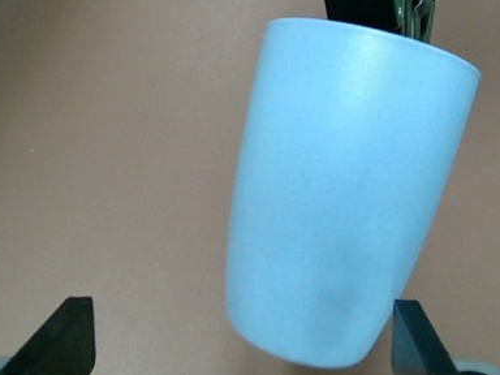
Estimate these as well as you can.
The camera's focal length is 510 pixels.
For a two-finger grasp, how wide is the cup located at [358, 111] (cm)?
7.0
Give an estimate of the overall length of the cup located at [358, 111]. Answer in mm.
113
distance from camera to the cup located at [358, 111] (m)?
0.153
